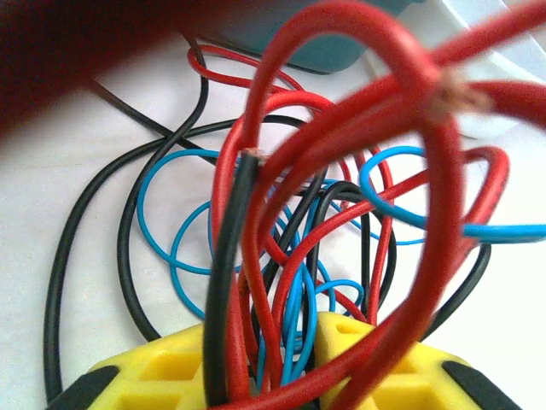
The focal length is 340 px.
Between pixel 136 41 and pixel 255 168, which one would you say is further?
pixel 136 41

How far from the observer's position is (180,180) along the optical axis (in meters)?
0.123

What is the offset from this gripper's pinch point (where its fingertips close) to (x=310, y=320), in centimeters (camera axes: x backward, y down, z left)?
(-0.2, -0.2, -0.9)

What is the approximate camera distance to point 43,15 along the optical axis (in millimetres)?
130

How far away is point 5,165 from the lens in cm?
9.7

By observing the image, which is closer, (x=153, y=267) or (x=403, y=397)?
(x=403, y=397)

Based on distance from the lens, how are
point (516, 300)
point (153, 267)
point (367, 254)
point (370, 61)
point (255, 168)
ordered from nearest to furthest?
1. point (255, 168)
2. point (153, 267)
3. point (367, 254)
4. point (516, 300)
5. point (370, 61)

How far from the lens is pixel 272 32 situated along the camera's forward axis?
0.166 metres

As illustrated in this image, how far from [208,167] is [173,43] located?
0.231ft

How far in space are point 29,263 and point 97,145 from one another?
45mm

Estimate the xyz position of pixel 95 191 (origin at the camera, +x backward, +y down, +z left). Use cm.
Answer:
(-10.6, -0.4, 5.6)

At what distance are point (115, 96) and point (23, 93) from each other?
2.8 centimetres

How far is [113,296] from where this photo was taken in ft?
0.308

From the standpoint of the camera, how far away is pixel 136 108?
130 mm

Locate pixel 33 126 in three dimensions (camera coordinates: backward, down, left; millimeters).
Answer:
(-107, -25, 77)

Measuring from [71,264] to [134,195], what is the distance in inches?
1.08

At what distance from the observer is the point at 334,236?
5.87 inches

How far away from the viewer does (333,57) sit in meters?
0.192

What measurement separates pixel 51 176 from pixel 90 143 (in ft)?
0.059

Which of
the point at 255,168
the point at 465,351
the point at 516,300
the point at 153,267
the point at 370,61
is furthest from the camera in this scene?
the point at 370,61

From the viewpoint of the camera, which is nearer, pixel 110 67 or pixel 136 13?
pixel 110 67

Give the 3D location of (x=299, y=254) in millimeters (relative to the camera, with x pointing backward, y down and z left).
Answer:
(-86, 13, -7)

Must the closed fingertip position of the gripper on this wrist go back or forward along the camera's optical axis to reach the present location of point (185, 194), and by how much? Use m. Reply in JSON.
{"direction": "forward", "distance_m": 0.028}

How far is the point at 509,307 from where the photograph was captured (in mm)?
187

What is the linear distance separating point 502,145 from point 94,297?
13.99 inches

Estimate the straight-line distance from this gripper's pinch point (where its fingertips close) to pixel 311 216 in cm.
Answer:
3.3

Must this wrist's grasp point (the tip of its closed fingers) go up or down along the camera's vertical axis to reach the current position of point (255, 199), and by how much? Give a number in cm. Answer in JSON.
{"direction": "up", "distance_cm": 3.6}
